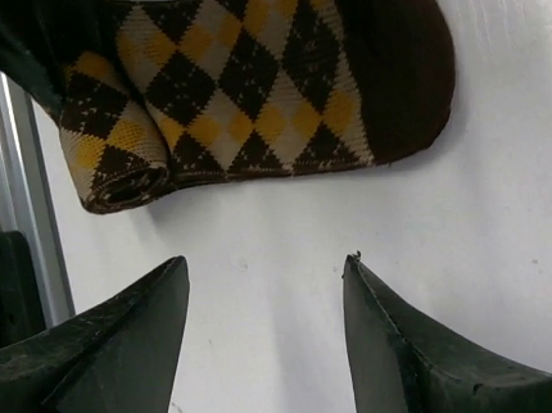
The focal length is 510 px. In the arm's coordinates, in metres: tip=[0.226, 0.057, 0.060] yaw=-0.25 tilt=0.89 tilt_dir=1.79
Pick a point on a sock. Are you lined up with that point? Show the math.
Sock: pixel (271, 71)
Going straight down, the gripper lands at: (337, 243)
Offset right in the image ≈ -0.026 m
Offset up in the image ≈ 0.067 m
Image right, in the arm's axes = (cos(yaw), sin(yaw)) = (cos(-0.25), sin(-0.25)) = (0.969, -0.247)
Image up, in the arm's axes = (-sin(yaw), cos(yaw)) = (0.247, 0.969)
Move = offset right × image right + offset up × image up = -0.026 × (0.969, -0.247) + 0.067 × (0.247, 0.969) = (-0.009, 0.071) m
Goal = tip + move = (0.226, 0.057) + (-0.009, 0.071) = (0.217, 0.128) m
Length of the move = √((-0.009)² + 0.071²) = 0.072 m
Lined up (within 0.02 m)? 0.072 ≥ 0.02, so no
